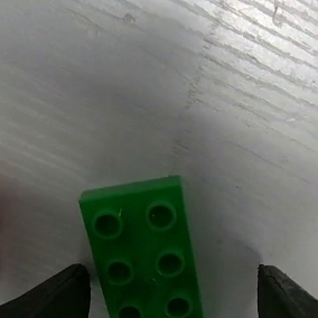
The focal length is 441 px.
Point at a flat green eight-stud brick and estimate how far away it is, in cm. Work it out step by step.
Location: (146, 269)
Opposite edges: (98, 279), (193, 263)
Apparent size = √((193 - 98)² + (279 - 263)²) = 96 px
Real size ≈ 3.1 cm
Depth = focal length · real size / apparent size = 441 · 3.1 / 96 = 14.2 cm
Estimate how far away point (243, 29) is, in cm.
12.6
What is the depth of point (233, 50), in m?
0.13
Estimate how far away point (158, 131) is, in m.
0.14
